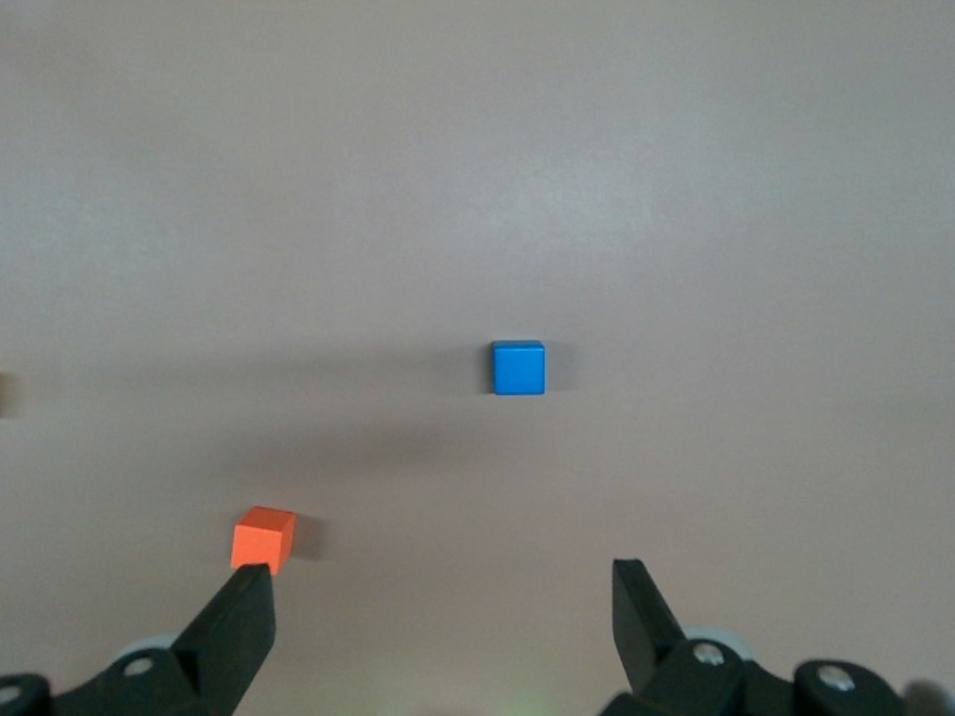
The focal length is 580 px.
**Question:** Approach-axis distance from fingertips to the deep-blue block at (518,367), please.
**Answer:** 40.9 cm

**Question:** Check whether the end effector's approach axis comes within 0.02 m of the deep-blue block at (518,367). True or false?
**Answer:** false

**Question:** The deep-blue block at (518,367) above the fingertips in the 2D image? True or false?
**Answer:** true

